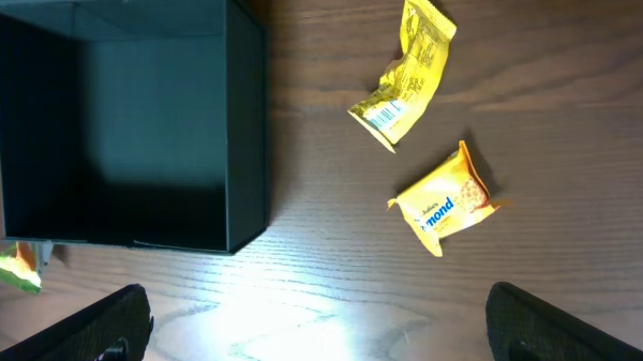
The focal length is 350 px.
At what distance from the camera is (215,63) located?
312mm

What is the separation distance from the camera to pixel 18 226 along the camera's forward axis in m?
0.28

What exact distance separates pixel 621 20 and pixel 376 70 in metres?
0.18

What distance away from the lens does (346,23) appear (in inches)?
11.48

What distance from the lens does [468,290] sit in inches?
11.69

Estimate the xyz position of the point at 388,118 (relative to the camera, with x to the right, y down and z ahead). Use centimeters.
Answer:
(5.0, -4.6, 26.1)

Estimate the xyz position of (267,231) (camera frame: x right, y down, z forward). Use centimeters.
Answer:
(-5.0, 4.7, 32.0)

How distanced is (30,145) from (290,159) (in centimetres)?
21.9

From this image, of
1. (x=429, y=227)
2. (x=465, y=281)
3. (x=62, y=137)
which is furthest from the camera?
(x=62, y=137)

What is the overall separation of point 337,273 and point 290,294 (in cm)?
4.8

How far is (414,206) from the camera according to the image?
273 millimetres

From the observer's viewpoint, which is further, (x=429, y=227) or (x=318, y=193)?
(x=318, y=193)

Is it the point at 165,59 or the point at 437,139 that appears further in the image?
the point at 165,59

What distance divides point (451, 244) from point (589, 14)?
0.667ft

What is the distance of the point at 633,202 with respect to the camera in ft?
0.89

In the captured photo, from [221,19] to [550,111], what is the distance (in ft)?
0.88

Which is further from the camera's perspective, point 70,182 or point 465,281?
point 70,182

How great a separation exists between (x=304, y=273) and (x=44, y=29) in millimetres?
313

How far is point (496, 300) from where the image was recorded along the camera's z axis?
0.09 m

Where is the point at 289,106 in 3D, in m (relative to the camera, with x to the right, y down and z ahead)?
(-0.028, -0.065, 0.306)

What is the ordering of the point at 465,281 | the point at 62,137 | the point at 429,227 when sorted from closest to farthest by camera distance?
the point at 429,227, the point at 465,281, the point at 62,137

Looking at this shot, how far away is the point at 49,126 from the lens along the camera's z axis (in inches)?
11.90

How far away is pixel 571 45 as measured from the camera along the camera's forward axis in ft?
0.88
